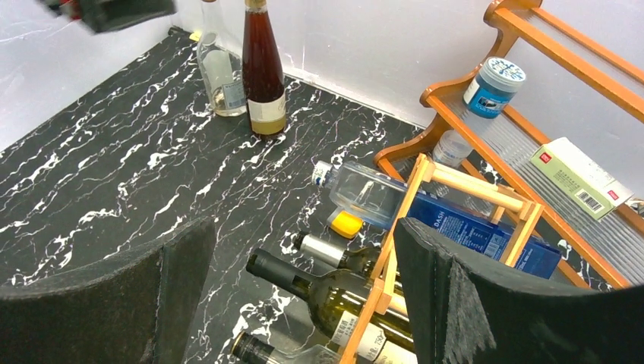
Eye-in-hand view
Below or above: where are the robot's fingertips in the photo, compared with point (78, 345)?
above
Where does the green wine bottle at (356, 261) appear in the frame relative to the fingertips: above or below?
below
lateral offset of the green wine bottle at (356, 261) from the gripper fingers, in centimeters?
5.4 right
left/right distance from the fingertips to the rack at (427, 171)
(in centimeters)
12.3 right
